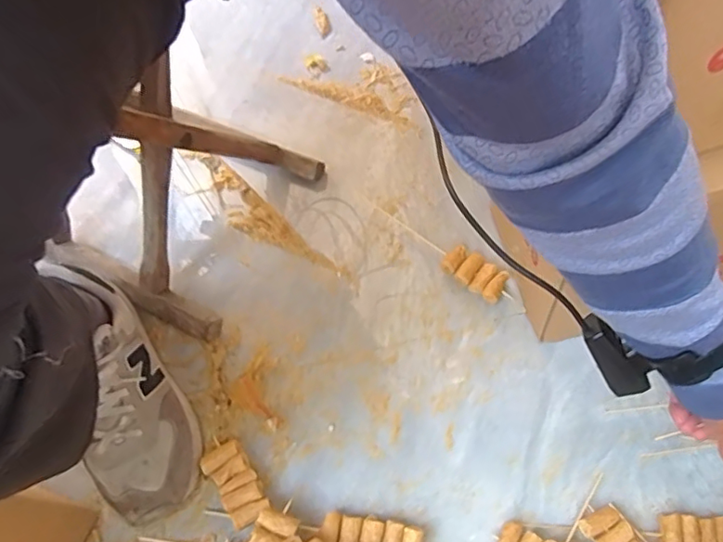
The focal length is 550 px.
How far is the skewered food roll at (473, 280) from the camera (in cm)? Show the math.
Edges: (376, 209), (512, 297)
Actual size ≈ 19.2 cm
Apparent size = √((512 - 376)² + (297 - 209)²) = 162 px
Depth = focal length · actual size / apparent size = 550 · 19.2 / 162 = 65.2 cm
